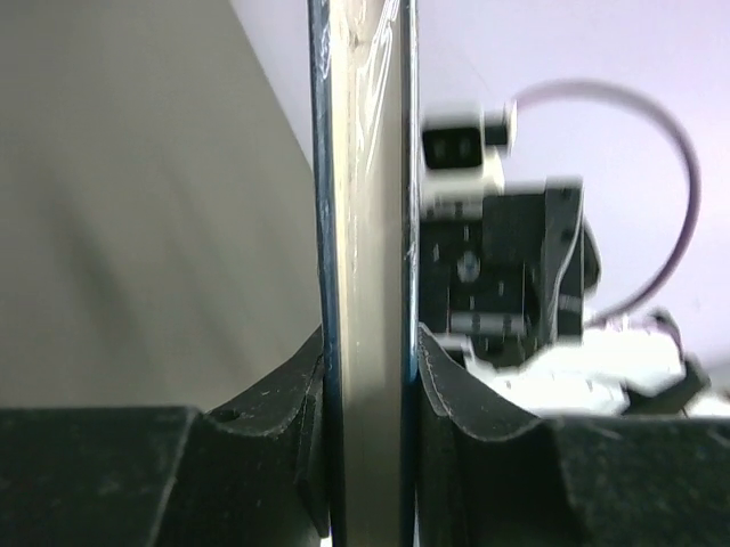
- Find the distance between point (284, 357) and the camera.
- The depth is 0.493 m.
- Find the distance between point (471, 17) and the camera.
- The depth is 0.709 m.
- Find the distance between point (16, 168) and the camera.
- The depth is 0.309 m.
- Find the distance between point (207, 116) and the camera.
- The depth is 0.542 m.
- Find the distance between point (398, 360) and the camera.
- The depth is 0.091 m.
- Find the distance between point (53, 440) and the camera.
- The depth is 0.033 m.
